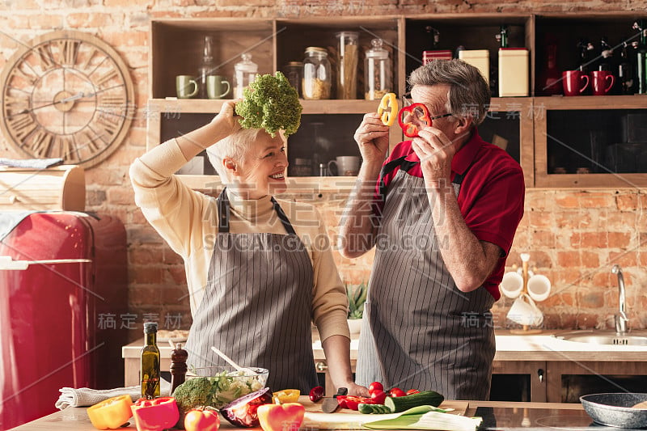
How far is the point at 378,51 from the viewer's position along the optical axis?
11.3 ft

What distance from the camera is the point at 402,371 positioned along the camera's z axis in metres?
2.03

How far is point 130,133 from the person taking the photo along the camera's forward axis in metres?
3.82

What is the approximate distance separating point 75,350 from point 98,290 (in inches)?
12.4

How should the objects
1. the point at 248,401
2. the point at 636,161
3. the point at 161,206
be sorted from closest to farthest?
the point at 248,401 < the point at 161,206 < the point at 636,161

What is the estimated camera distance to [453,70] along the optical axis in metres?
2.04

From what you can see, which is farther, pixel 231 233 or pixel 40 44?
pixel 40 44

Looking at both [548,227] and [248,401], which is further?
[548,227]

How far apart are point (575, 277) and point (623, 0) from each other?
150 cm

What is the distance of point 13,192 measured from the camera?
333 centimetres

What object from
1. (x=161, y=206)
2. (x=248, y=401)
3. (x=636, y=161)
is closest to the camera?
(x=248, y=401)

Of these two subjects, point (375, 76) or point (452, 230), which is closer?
point (452, 230)

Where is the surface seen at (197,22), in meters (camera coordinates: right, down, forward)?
(-0.64, -0.99, 3.50)

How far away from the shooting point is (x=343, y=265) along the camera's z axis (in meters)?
3.81

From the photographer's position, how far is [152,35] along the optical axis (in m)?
3.45

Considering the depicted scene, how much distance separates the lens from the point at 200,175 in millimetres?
3404

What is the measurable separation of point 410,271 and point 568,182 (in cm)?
158

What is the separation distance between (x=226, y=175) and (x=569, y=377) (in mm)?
1887

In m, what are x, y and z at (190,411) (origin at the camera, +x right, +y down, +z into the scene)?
(-0.28, 0.41, 1.45)

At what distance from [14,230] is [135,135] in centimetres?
93

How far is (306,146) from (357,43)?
0.63 m

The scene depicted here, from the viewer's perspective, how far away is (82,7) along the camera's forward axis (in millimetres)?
3820

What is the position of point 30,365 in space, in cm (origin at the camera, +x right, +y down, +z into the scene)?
(-133, 68, 309)
